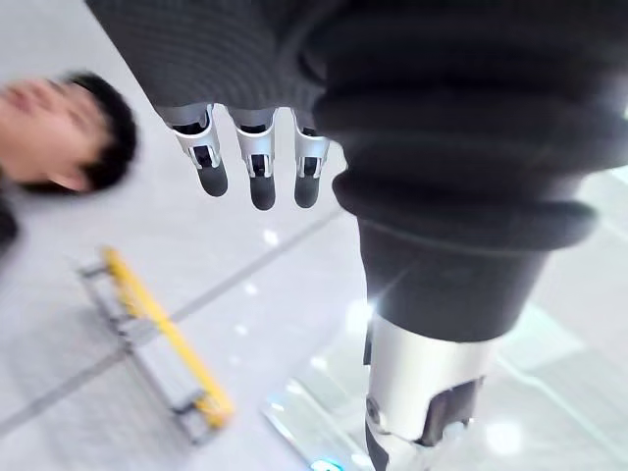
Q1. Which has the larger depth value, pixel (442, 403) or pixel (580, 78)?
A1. pixel (442, 403)

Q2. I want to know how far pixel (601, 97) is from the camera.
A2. roughly 92 mm

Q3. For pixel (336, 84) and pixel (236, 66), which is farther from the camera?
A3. pixel (336, 84)

